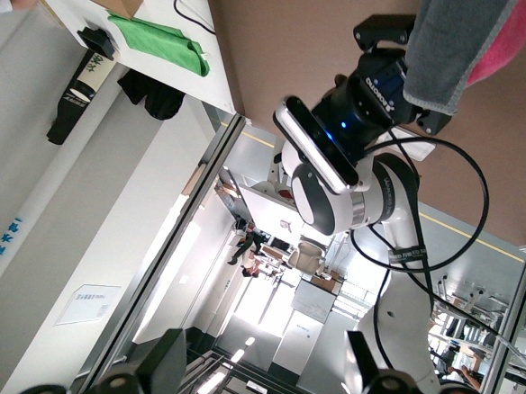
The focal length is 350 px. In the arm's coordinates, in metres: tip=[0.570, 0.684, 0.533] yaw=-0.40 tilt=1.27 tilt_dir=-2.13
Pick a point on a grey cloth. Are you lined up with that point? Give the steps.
Grey cloth: pixel (455, 31)
Spot straight below the gripper: above the picture
Gap right in the picture ≈ 0.028 m
Gap up in the picture ≈ -0.060 m
Picture right, in the arm's axes = (cos(yaw), sin(yaw)) = (cos(-0.40), sin(-0.40)) = (0.921, -0.389)
Picture up, in the arm's axes = (-sin(yaw), cos(yaw)) = (0.389, 0.921)
Move = gap right · picture right + gap up · picture up = 0.028 · (0.921, -0.389) + (-0.060) · (0.389, 0.921) = (0.002, -0.066) m
Target = tip + move = (0.570, 0.684) + (0.002, -0.066) = (0.572, 0.618) m
Length of the move = √(0.002² + (-0.066)²) = 0.066 m
Lined up (within 0.02 m)? 0.066 ≥ 0.02, so no
